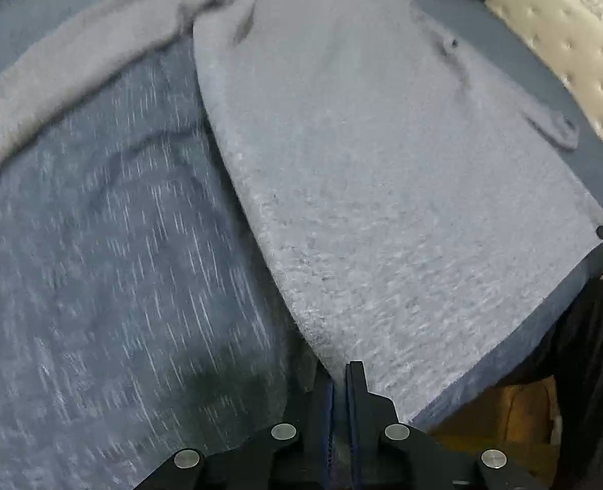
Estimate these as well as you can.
Less than 0.36 meters from the camera: is that where the surface at (185,345) is?
Yes
Less than 0.4 meters from the camera: is that where the surface at (476,185) is?
Yes
Less than 0.12 meters from the camera: is that where the surface at (189,288) is?
No
Less than 0.03 meters from the camera: is that where the surface at (388,476) is?
No
